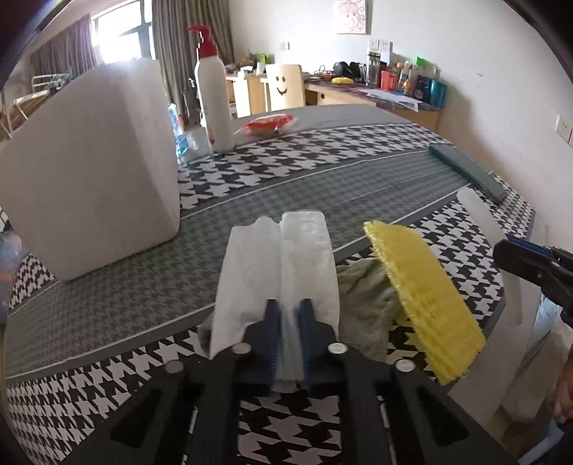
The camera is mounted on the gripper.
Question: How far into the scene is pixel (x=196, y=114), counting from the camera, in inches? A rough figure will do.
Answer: 97 in.

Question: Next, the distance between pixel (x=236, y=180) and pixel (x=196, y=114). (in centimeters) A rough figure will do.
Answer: 311 cm.

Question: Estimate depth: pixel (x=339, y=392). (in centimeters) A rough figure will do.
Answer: 6 cm.

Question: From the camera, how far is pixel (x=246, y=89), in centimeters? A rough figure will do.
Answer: 137 cm.

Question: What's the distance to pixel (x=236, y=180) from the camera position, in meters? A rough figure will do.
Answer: 0.24 m.

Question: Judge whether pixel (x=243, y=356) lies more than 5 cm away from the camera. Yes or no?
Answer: Yes.

